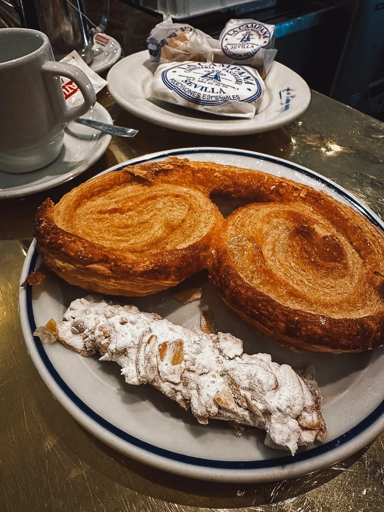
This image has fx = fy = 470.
**Can u tell how long the white ceramic plate at (194, 121) is
I need it in cm. A rough figure will do.**
17 cm

**How far is the white ceramic plate at (194, 121) from where the picture was taken (cm)? A rough figure will do.**
38 cm

